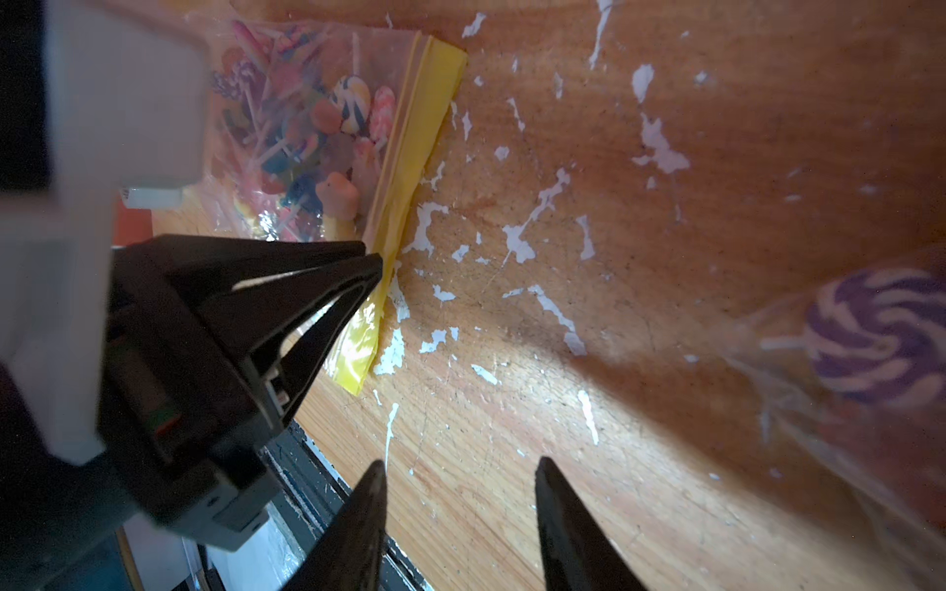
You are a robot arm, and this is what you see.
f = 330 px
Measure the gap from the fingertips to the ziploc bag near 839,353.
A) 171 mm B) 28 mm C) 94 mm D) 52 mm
C
